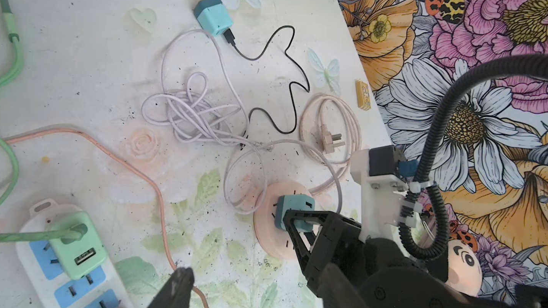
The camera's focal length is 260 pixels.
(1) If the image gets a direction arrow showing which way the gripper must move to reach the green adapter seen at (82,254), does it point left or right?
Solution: left
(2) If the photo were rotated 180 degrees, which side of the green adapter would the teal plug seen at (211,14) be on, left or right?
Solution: left
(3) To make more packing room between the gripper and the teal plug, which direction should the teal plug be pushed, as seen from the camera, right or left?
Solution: left
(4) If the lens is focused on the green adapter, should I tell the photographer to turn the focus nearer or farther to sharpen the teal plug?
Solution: farther
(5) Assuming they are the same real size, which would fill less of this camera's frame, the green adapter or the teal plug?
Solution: the teal plug
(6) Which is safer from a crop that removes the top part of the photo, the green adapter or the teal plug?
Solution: the green adapter
